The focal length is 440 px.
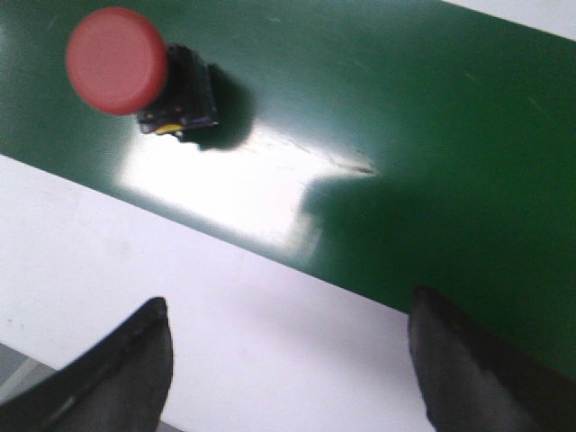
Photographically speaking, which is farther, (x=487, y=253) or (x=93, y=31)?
(x=487, y=253)

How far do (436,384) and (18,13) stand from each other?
26.6 cm

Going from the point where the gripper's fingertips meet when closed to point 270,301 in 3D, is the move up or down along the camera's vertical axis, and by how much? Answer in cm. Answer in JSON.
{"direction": "down", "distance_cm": 3.3}

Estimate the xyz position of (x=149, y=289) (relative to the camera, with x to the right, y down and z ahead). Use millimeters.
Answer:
(-99, 58, 310)

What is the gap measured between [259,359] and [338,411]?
0.062 m

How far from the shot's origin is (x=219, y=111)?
22.3 centimetres

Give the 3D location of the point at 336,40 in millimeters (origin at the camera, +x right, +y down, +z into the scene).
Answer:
(22, -80, 213)

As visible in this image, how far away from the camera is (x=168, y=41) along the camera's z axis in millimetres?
225

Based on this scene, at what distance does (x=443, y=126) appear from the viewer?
0.684 ft

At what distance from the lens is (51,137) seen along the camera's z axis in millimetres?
238

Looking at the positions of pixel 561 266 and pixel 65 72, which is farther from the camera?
pixel 65 72

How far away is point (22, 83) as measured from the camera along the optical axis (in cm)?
23.8

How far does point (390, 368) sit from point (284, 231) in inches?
5.18

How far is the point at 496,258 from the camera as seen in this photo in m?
0.209

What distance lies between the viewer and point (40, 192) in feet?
1.037

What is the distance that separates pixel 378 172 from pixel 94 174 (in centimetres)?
14.9

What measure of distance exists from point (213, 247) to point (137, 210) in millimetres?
60

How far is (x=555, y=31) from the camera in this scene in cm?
26.3

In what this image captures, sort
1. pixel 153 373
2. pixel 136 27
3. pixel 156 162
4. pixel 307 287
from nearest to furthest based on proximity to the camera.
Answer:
pixel 153 373 → pixel 136 27 → pixel 156 162 → pixel 307 287

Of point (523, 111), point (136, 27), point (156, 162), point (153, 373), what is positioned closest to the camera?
point (153, 373)

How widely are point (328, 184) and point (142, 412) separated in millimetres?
144

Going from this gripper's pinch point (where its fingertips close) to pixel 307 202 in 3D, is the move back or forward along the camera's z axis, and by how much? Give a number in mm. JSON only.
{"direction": "forward", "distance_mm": 103}

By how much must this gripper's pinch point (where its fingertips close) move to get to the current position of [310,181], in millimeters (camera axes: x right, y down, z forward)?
(9, -44, 102)

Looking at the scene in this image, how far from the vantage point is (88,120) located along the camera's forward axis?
23.4 centimetres

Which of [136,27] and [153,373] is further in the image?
[136,27]

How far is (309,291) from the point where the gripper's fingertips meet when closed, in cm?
17.7

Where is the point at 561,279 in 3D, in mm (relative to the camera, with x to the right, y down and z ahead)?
(124, 34, 205)
